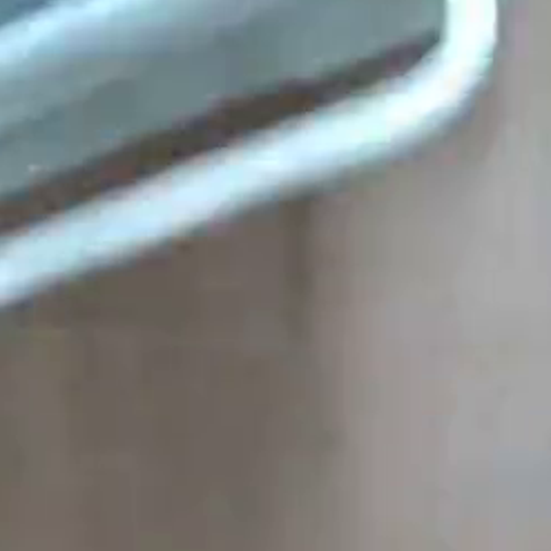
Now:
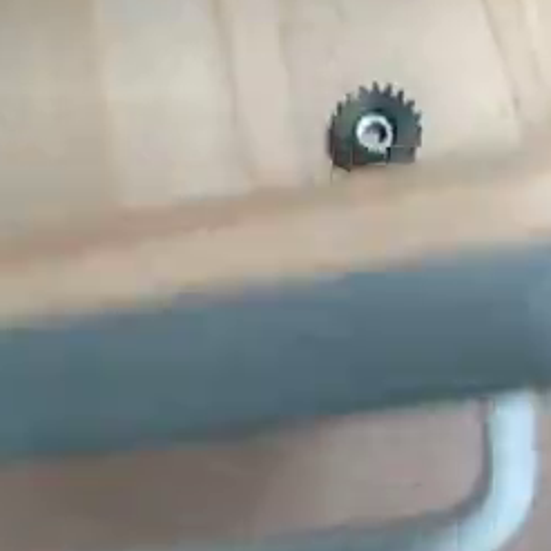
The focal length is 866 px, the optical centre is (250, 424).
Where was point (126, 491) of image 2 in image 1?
[149, 392]
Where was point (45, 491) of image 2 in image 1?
[70, 410]
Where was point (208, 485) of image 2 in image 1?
[230, 367]
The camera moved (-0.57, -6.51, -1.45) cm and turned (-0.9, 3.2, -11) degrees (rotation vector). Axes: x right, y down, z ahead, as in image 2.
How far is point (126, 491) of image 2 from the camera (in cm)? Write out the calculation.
In image 1: (149, 392)
Lens distortion: small
Corrected for the turn = (149, 392) rotated by (0.9, -3.2, 11) degrees = (109, 355)
Disparity in y = 355 - 491 = -136 px
Pixels from centre = 355 - 424 = -69 px
Depth = (focal length * move down - pixels from centre * move ahead) / disparity = (866 * (-6.51) - (-69) * (-1.45)) / (-136) = (-5637.66 - 100.05) / (-136) = -5737.71 / (-136) = 42.2 cm
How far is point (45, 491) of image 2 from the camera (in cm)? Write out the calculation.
In image 1: (70, 410)
Lens distortion: small
Corrected for the turn = (70, 410) rotated by (0.9, -3.2, 11) degrees = (26, 357)
Disparity in y = 357 - 491 = -134 px
Pixels from centre = 357 - 424 = -67 px
Depth = (focal length * move down - pixels from centre * move ahead) / disparity = (866 * (-6.51) - (-67) * (-1.45)) / (-134) = (-5637.66 - 97.15) / (-134) = -5734.81 / (-134) = 42.8 cm
